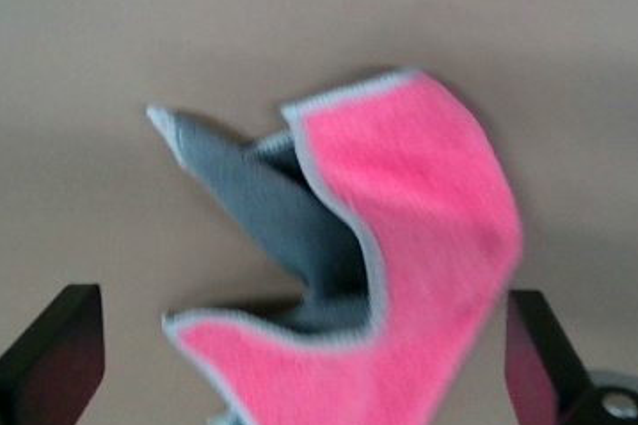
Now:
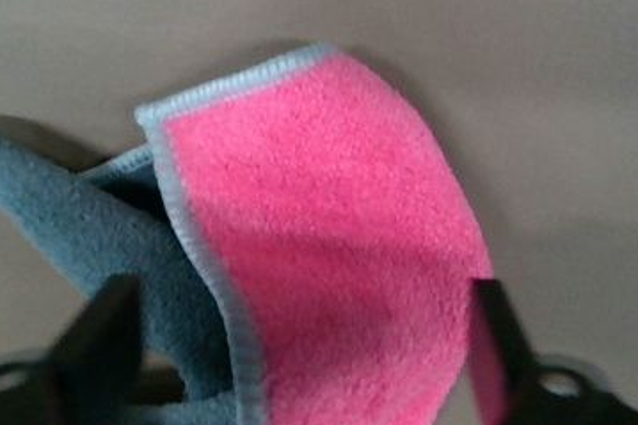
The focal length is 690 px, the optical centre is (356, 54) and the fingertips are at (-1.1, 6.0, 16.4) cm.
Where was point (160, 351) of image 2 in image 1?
[301, 269]
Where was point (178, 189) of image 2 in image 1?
[314, 163]
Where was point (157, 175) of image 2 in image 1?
[297, 153]
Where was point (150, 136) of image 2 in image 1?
[293, 126]
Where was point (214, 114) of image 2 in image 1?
[339, 113]
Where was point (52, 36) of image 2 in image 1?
[225, 55]
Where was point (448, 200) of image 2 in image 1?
[494, 175]
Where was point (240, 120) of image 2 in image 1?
[358, 117]
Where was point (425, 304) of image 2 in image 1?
[479, 243]
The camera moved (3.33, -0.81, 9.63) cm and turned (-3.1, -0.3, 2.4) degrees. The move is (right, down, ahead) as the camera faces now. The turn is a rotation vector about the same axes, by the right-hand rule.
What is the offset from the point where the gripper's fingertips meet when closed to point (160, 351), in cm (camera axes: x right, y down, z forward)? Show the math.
In image 1: (301, 269)
Lens distortion: small
Corrected for the turn = (301, 269) rotated by (3.1, 0.3, -2.4) degrees = (314, 231)
Disparity in x = 314 - 160 = 154 px
Pixels from centre = 314 - 356 = -42 px
Depth = (focal length * move right - pixels from centre * move ahead) / disparity = (690 * 3.33 - (-42) * 9.63) / 154 = (2297.7 - (-404.46)) / 154 = 2702.16 / 154 = 17.5 cm
Right of the camera = (x - centre x) * depth / focal length = (160 - 356) * 17.5 / 690 = -5.0 cm
Down from the camera = (y - centre y) * depth / focal length = (351 - 54) * 17.5 / 690 = 7.5 cm
Offset = (right, down, depth) - fingertips = (-5.0, 7.5, 17.5) - (-1.1, 6.0, 16.4) = (-3.9, 1.5, 1.1) cm
Would closing now pinch that exact spot? maybe
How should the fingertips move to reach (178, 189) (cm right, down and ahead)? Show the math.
In image 1: (314, 163)
Lens distortion: small
Corrected for the turn = (314, 163) rotated by (3.1, 0.3, -2.4) degrees = (322, 127)
Disparity in x = 322 - 178 = 144 px
Pixels from centre = 322 - 356 = -34 px
Depth = (focal length * move right - pixels from centre * move ahead) / disparity = (690 * 3.33 - (-34) * 9.63) / 144 = (2297.7 - (-327.42)) / 144 = 2625.12 / 144 = 18.2 cm
Right of the camera = (x - centre x) * depth / focal length = (178 - 356) * 18.2 / 690 = -4.7 cm
Down from the camera = (y - centre y) * depth / focal length = (189 - 54) * 18.2 / 690 = 3.6 cm
Offset = (right, down, depth) - fingertips = (-4.7, 3.6, 18.2) - (-1.1, 6.0, 16.4) = (-3.6, -2.4, 1.8) cm
Would closing now pinch that exact spot? no
